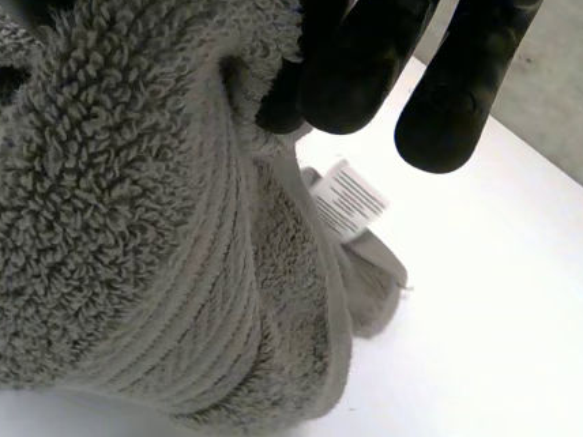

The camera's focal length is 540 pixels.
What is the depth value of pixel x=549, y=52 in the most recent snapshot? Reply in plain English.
The range from the camera to pixel x=549, y=52 in the most recent snapshot is 24.1 inches.
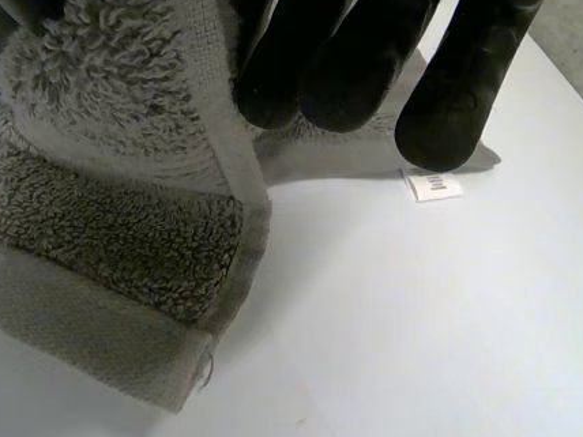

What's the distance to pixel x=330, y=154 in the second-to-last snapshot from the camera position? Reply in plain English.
Relative to the camera, pixel x=330, y=154 in the second-to-last snapshot sits at a depth of 17.3 inches.
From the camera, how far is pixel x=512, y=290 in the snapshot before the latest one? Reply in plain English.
Pixel x=512, y=290 in the snapshot before the latest one sits 16.6 inches from the camera.
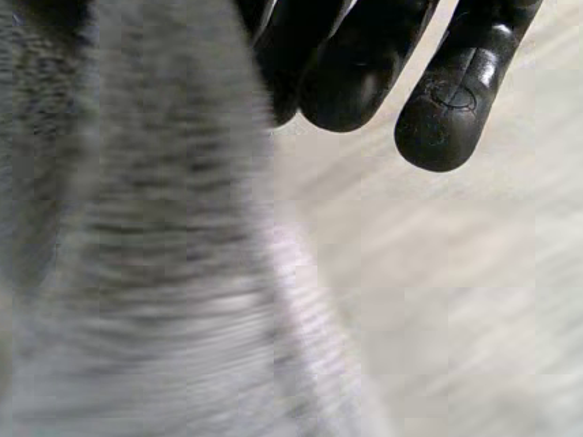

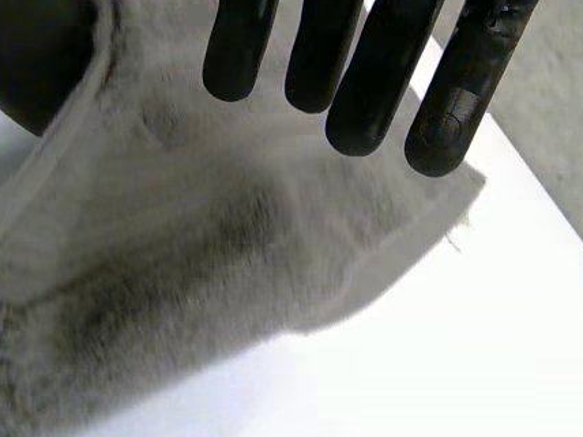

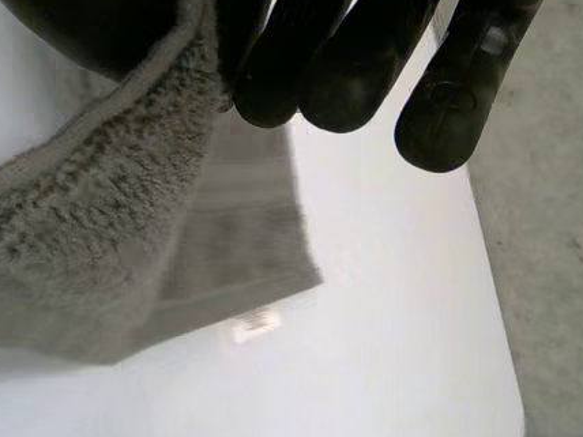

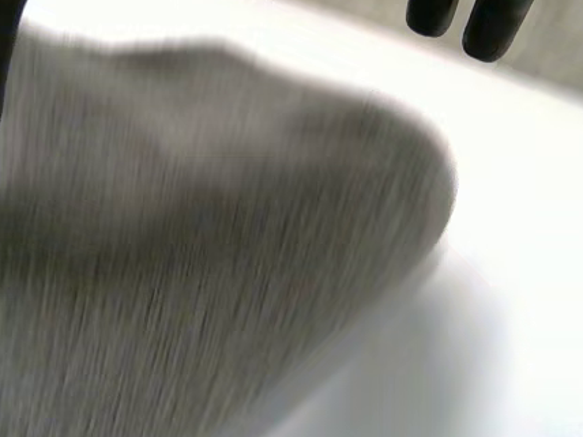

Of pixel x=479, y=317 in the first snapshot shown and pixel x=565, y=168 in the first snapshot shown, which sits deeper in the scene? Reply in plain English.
Of pixel x=479, y=317 in the first snapshot shown and pixel x=565, y=168 in the first snapshot shown, the one sitting further away is pixel x=565, y=168 in the first snapshot shown.
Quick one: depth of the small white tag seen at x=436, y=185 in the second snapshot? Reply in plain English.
Looking through the camera, the small white tag seen at x=436, y=185 in the second snapshot is about 13.2 inches away.
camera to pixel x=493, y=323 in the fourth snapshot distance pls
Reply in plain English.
The distance from the camera to pixel x=493, y=323 in the fourth snapshot comes out to 14.1 inches.
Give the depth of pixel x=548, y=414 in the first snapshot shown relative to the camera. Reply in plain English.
The photo places pixel x=548, y=414 in the first snapshot shown at a depth of 13.5 inches.
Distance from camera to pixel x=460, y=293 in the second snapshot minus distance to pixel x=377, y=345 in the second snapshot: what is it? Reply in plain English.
The offset in depth of pixel x=460, y=293 in the second snapshot relative to pixel x=377, y=345 in the second snapshot is 2.1 inches.
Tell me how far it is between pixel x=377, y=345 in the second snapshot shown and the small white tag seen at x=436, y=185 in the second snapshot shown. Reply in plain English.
The direct distance between pixel x=377, y=345 in the second snapshot shown and the small white tag seen at x=436, y=185 in the second snapshot shown works out to 4.9 inches.
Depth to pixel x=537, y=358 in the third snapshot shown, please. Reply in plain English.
The z-distance from the camera to pixel x=537, y=358 in the third snapshot shown is 19.7 inches.
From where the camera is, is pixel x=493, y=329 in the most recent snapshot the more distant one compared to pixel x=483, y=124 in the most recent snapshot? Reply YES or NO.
NO
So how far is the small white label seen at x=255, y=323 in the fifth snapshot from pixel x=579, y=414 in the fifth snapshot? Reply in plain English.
distance from the small white label seen at x=255, y=323 in the fifth snapshot to pixel x=579, y=414 in the fifth snapshot is roughly 20.0 inches
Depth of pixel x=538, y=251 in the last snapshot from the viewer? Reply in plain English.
The distance from the camera to pixel x=538, y=251 in the last snapshot comes out to 12.2 inches.
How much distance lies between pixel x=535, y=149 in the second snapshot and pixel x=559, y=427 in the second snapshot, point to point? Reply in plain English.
Between pixel x=535, y=149 in the second snapshot and pixel x=559, y=427 in the second snapshot, the distance is 9.8 inches.
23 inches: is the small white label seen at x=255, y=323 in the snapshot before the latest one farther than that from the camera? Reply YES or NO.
NO
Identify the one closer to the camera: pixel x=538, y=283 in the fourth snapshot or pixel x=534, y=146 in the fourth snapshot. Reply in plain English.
Of pixel x=538, y=283 in the fourth snapshot and pixel x=534, y=146 in the fourth snapshot, the one in front from the camera's view is pixel x=538, y=283 in the fourth snapshot.
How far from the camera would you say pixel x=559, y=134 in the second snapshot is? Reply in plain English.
Relative to the camera, pixel x=559, y=134 in the second snapshot sits at a depth of 20.2 inches.
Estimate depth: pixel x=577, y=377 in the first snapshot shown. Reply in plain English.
Pixel x=577, y=377 in the first snapshot shown sits 15.1 inches from the camera.
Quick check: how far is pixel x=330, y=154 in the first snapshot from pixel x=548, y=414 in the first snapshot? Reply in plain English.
From pixel x=330, y=154 in the first snapshot to pixel x=548, y=414 in the first snapshot it is 9.2 inches.
